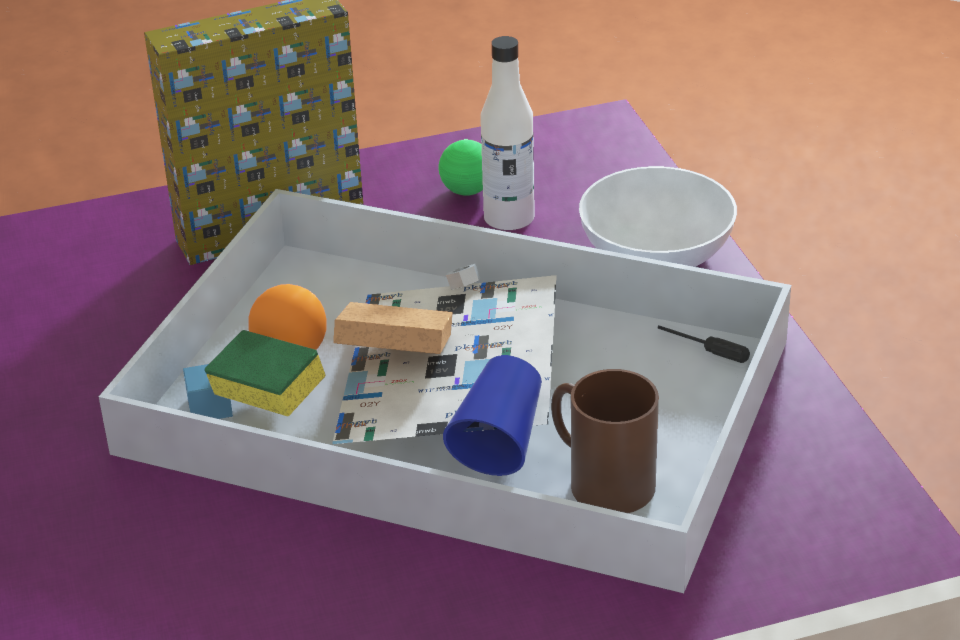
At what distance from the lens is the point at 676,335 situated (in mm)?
2020

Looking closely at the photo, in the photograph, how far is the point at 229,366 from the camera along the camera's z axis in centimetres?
187.1

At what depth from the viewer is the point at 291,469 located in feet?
5.93

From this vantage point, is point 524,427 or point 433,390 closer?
point 524,427

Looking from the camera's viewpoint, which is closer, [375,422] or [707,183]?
[375,422]

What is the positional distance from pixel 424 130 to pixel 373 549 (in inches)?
84.27

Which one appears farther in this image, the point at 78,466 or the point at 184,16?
the point at 184,16

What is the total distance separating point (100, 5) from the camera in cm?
432.0

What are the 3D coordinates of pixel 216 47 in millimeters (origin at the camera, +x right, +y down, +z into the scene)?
(-284, -294, 2021)

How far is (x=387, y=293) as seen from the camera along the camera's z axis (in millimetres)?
2058

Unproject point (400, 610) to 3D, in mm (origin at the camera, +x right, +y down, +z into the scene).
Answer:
(-72, 264, 1706)

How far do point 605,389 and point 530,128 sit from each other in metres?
0.44

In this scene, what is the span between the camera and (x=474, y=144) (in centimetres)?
223.2

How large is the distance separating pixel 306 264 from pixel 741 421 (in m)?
0.58

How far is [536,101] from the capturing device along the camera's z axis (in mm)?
3906

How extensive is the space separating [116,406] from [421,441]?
305mm

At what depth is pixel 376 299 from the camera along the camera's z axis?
204.9 centimetres

